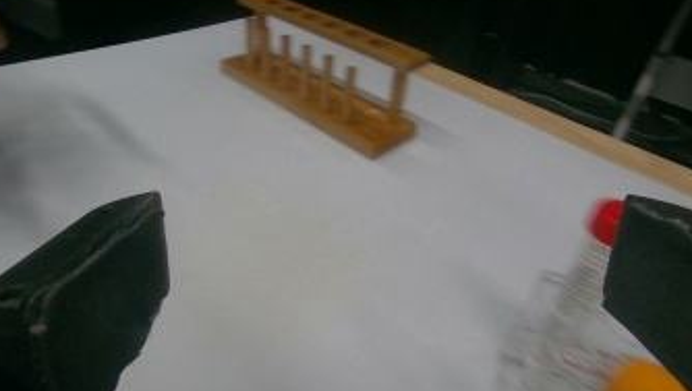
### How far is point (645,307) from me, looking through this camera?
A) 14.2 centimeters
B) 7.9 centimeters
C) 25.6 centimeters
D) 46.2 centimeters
B

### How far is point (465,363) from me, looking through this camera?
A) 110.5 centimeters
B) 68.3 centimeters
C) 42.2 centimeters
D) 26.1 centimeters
D

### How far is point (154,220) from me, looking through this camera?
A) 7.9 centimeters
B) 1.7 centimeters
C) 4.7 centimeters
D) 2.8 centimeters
A

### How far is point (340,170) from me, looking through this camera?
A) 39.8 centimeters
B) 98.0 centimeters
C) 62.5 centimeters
A

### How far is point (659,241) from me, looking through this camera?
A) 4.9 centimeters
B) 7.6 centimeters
B

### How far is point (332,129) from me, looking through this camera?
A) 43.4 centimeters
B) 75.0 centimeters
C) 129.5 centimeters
A

